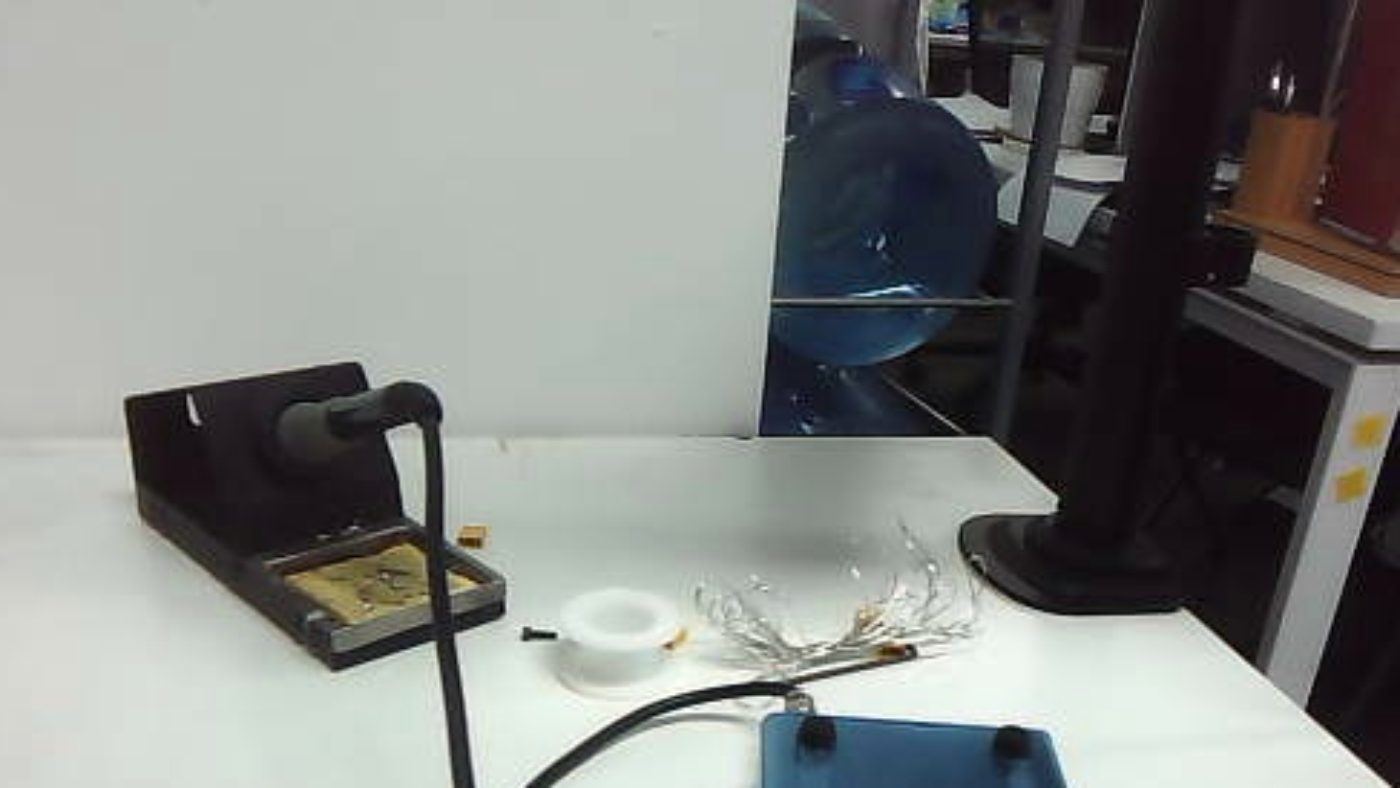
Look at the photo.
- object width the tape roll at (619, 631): 3.9 centimeters
